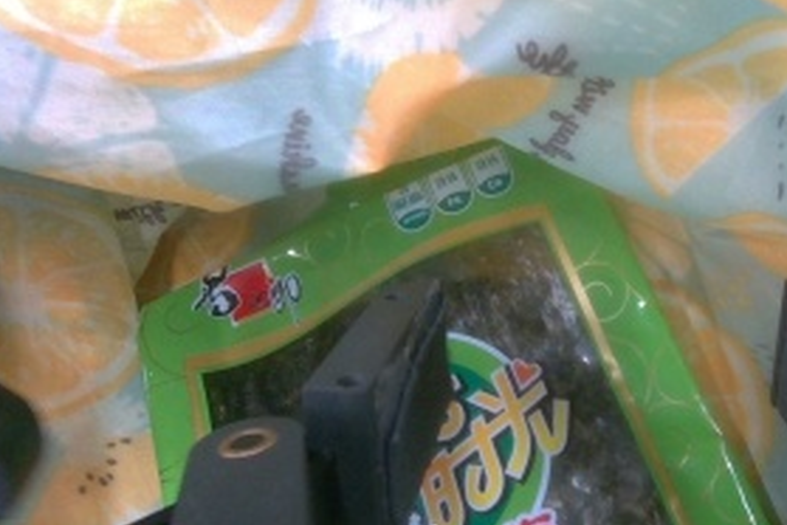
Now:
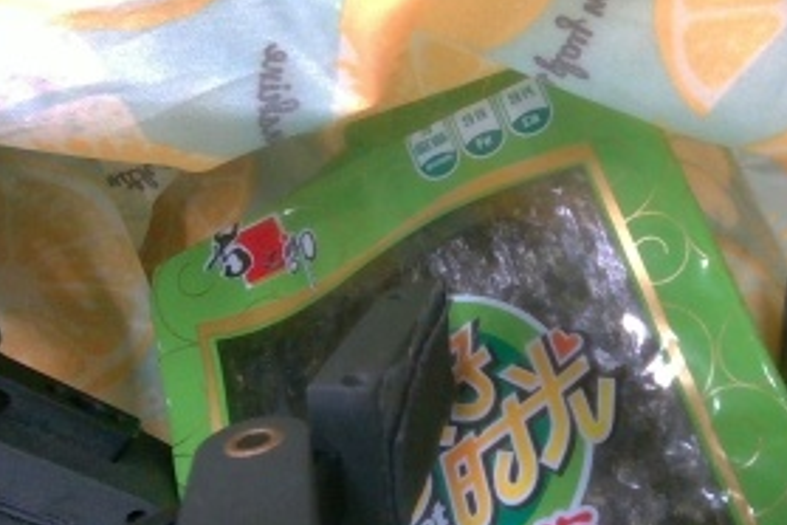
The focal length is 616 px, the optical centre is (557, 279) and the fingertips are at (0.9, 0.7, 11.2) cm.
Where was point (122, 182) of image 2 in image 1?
[134, 215]
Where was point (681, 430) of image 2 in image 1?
[624, 440]
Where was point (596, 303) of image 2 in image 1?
[552, 337]
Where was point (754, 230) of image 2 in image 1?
[691, 282]
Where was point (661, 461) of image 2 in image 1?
[608, 468]
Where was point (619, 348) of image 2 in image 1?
[571, 374]
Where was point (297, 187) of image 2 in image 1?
[281, 236]
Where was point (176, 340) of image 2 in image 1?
[163, 373]
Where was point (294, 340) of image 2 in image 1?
[276, 372]
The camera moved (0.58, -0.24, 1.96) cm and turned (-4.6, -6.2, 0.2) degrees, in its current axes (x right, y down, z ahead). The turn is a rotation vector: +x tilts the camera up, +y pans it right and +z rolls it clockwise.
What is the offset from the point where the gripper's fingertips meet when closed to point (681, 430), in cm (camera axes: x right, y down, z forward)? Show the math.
Match in image 1: (624, 440)
Lens distortion: small
With the camera's turn undone = (624, 440) rotated by (4.6, 6.2, -0.2) degrees = (691, 390)
Shift in y = 390 - 430 = -40 px
Pixels from centre = 390 - 279 = 111 px
Depth = (focal length * move down - pixels from centre * move ahead) / shift = (616 * (-0.24) - 111 * 1.96) / (-40) = (-147.84 - 217.56) / (-40) = -365.4 / (-40) = 9.1 cm
Right of the camera = (x - centre x) * depth / focal length = (681 - 557) * 9.1 / 616 = 1.8 cm
Down from the camera = (y - centre y) * depth / focal length = (430 - 279) * 9.1 / 616 = 2.2 cm
From the fingertips = (right, down, depth) - fingertips = (1.8, 2.2, 9.1) - (0.9, 0.7, 11.2) = (0.9, 1.5, -2.1) cm
Is that point where the fingertips would close? yes
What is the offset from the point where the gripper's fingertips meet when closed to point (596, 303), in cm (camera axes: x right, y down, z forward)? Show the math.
Match in image 1: (552, 337)
Lens distortion: small
With the camera's turn undone = (552, 337) rotated by (4.6, 6.2, -0.2) degrees = (619, 287)
Shift in x = 619 - 596 = 23 px
Pixels from centre = 619 - 557 = 62 px
Depth = (focal length * move right - pixels from centre * move ahead) / shift = (616 * 0.58 - 62 * 1.96) / 23 = (357.28 - 121.52) / 23 = 235.76 / 23 = 10.3 cm
Right of the camera = (x - centre x) * depth / focal length = (596 - 557) * 10.3 / 616 = 0.7 cm
Down from the camera = (y - centre y) * depth / focal length = (303 - 279) * 10.3 / 616 = 0.4 cm
From the fingertips = (right, down, depth) - fingertips = (0.7, 0.4, 10.3) - (0.9, 0.7, 11.2) = (-0.2, -0.3, -0.9) cm
Is that point where the fingertips would close? yes
